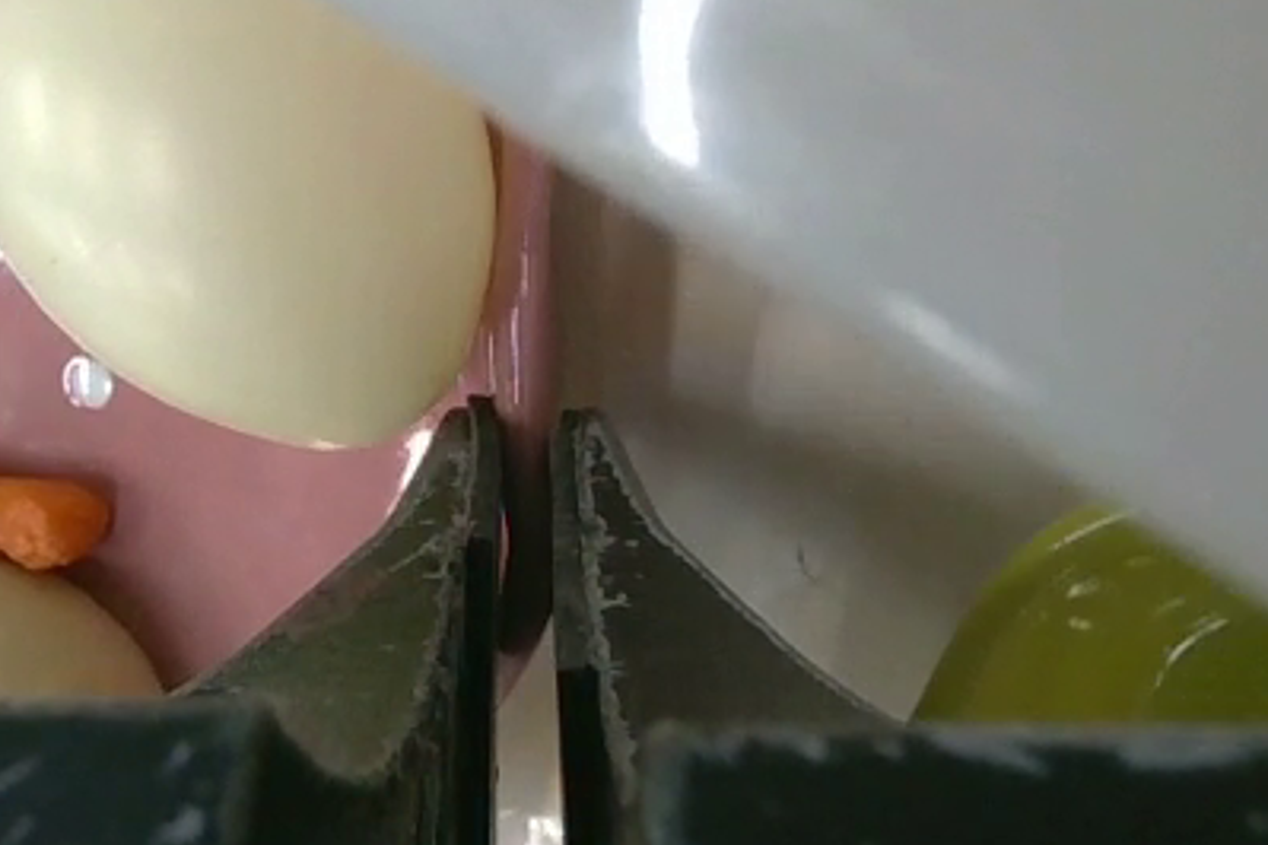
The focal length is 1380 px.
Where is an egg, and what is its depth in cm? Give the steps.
Position in the image: (224, 173)
Opposite edges: (96, 361), (322, 5)
Size in pixels = sqrt((322 - 96)**2 + (361 - 5)**2) = 422 px
Physical size ~ 4.0 cm
Distance = focal length * physical size / size in pixels = 1380 * 4.0 / 422 = 13.1 cm
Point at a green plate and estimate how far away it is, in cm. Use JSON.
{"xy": [1104, 636], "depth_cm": 11.2}
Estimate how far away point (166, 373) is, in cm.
12.7
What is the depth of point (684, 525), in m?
0.152
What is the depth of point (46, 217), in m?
0.124
